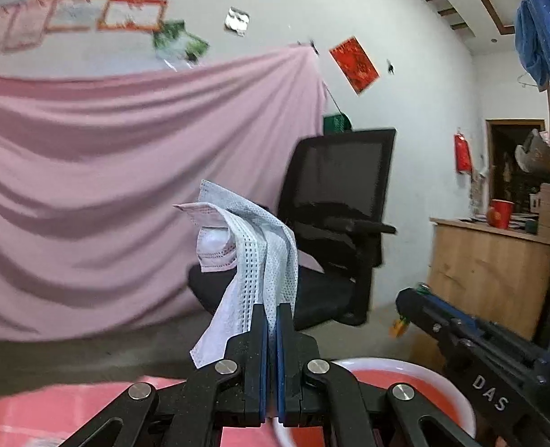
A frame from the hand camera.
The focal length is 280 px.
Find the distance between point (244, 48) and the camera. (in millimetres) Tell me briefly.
In camera coordinates, point (244, 48) has a depth of 1081 millimetres.
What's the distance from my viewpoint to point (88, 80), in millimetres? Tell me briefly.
The range from the camera to point (88, 80) is 728 millimetres.
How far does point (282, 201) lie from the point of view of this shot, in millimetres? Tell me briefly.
From where the picture was taken, point (282, 201) is about 1036 millimetres away.
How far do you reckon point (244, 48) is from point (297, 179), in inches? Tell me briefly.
The distance of point (244, 48) from point (297, 179) is about 26.7 inches.
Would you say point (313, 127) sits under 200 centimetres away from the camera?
Yes
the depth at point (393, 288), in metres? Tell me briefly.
The range from the camera to point (393, 288) is 1.844 metres.
